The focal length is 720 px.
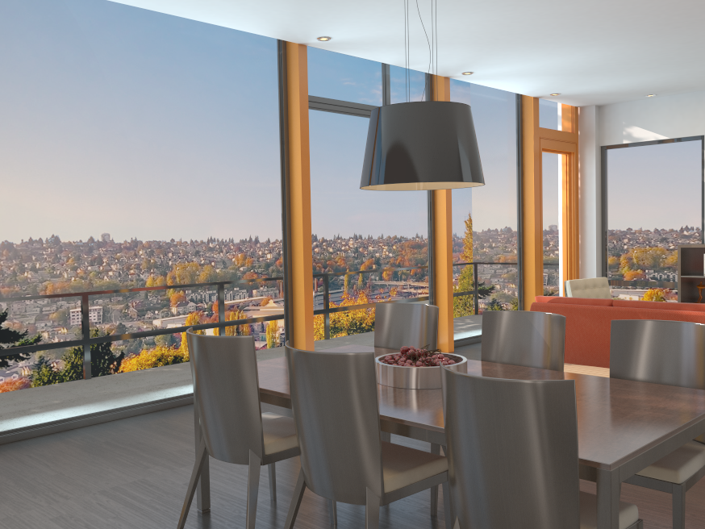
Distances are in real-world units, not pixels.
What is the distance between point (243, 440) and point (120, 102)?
3379 millimetres

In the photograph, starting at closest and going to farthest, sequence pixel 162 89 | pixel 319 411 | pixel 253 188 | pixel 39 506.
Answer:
1. pixel 319 411
2. pixel 39 506
3. pixel 162 89
4. pixel 253 188

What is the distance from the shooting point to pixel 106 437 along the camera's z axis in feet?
16.3

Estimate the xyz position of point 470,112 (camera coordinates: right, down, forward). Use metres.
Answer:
(0.52, -0.67, 3.17)

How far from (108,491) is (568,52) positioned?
5845mm

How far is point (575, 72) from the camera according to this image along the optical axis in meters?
8.16

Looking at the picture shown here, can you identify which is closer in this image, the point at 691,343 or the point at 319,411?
the point at 319,411

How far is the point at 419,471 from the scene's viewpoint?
280 centimetres

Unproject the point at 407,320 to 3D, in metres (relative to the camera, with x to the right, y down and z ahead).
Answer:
(0.33, 0.34, 4.33)

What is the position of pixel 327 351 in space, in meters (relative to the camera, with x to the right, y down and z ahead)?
(-0.14, 0.51, 4.18)

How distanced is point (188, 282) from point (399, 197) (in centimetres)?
287

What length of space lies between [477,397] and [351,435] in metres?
0.66

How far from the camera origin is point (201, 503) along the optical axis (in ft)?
11.7

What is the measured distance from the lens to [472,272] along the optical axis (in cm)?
894

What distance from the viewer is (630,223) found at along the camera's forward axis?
1027 cm

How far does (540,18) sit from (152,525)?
489cm

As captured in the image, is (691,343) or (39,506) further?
(39,506)

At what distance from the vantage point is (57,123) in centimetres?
513

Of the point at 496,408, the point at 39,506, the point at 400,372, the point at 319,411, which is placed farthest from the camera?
the point at 39,506

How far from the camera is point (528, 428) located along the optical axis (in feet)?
6.79

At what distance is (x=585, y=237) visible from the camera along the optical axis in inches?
414

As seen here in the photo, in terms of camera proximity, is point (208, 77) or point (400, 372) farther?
point (208, 77)

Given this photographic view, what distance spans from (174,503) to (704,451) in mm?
2536
